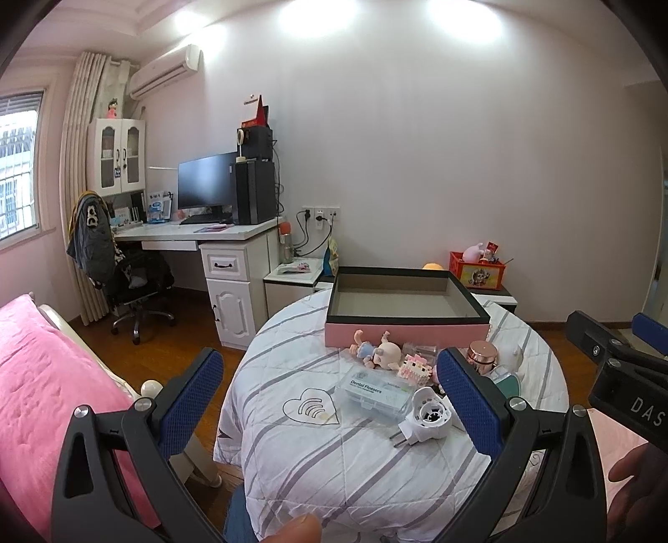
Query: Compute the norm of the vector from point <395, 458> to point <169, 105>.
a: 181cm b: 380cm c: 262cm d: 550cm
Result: c
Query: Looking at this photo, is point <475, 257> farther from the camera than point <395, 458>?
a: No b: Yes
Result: b
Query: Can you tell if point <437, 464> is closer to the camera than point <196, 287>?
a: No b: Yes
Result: b
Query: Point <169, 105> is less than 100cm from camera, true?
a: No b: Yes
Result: a
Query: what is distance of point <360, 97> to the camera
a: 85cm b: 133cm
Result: b
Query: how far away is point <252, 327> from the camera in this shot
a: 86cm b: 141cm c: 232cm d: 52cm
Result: b
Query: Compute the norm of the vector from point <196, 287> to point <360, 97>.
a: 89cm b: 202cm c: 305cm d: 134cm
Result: b
